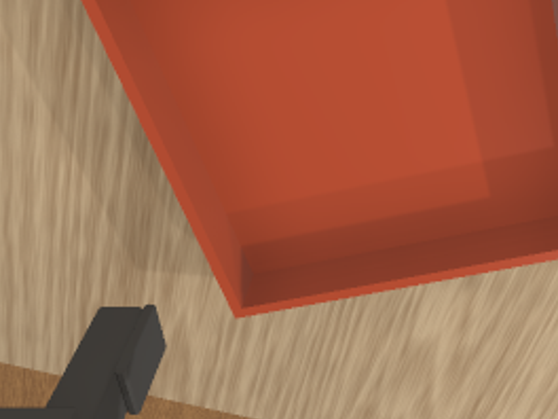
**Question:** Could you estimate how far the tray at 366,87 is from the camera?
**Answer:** 12.4 inches

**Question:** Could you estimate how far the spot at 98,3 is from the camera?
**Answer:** 11.4 inches

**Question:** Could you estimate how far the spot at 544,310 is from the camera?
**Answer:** 14.5 inches

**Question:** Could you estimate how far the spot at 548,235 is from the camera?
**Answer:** 12.7 inches

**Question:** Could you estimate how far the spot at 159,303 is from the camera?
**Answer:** 16.2 inches

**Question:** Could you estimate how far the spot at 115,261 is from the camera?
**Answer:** 15.7 inches

